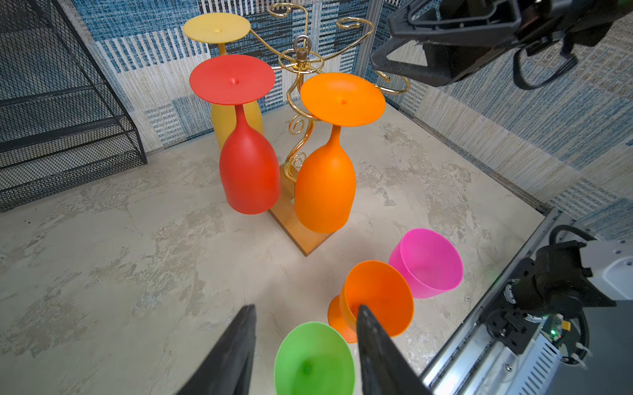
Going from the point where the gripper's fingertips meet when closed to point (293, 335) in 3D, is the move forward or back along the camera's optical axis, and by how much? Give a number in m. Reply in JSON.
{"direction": "forward", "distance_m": 0.173}

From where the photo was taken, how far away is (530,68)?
1.687 feet

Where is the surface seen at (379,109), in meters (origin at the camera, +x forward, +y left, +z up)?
(0.191, -0.065, 0.066)

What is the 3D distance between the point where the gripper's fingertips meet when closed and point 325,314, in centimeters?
35.4

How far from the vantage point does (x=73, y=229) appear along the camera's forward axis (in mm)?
472

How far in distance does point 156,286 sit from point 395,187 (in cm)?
57.6

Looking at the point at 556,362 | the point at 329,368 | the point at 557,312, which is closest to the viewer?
the point at 329,368

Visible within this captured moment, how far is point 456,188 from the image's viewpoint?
0.60m

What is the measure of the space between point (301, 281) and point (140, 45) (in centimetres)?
58.1

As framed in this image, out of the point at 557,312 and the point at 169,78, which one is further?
the point at 169,78

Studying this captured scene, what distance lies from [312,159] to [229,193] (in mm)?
117

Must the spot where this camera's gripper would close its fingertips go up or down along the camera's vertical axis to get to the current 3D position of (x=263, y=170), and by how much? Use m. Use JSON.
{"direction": "up", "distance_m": 0.075}

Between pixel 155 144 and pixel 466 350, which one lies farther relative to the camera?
pixel 155 144

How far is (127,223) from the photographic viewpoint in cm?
48.8

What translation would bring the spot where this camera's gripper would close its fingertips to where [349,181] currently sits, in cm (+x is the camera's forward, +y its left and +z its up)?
(16.6, -5.5, 6.1)

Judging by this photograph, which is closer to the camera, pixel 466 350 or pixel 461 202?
pixel 466 350

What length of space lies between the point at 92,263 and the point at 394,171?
71.9cm

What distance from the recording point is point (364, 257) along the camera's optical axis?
0.47 meters

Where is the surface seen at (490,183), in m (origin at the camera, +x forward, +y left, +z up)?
(0.615, -0.520, 0.020)

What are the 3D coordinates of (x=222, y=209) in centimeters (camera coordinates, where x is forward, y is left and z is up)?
(52.0, 19.1, -4.0)

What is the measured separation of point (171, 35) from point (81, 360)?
0.60 meters

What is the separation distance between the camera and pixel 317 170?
0.824ft

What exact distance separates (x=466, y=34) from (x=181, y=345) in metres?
0.52

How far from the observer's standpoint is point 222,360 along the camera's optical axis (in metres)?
0.06

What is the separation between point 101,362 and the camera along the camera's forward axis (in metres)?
0.35

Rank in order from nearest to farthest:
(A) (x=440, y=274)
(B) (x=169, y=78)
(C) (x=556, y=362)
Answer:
(A) (x=440, y=274)
(C) (x=556, y=362)
(B) (x=169, y=78)

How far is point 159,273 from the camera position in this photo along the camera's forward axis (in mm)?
431
